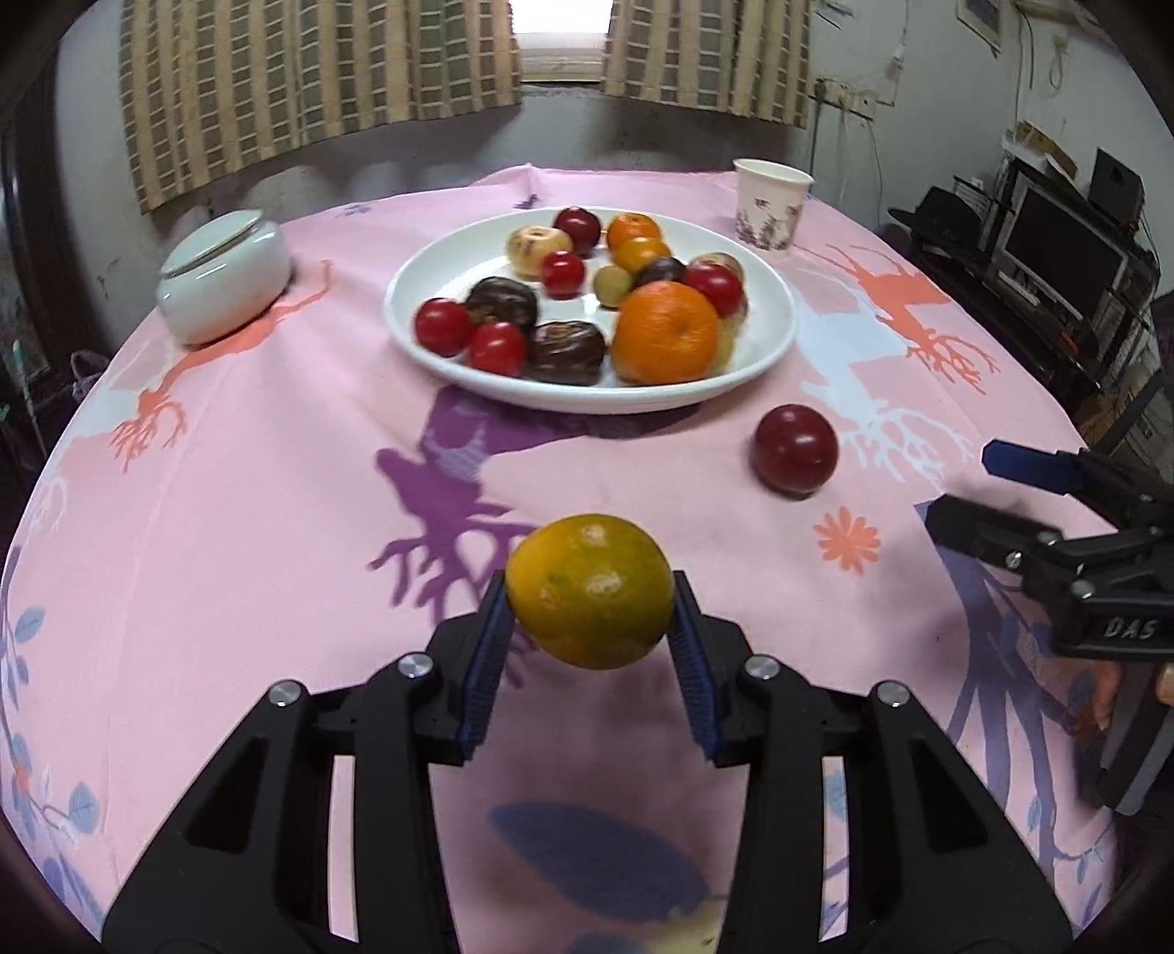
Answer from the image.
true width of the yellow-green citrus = 3.8 cm
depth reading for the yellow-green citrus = 9.3 cm
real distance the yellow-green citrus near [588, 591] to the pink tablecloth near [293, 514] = 15.8 cm
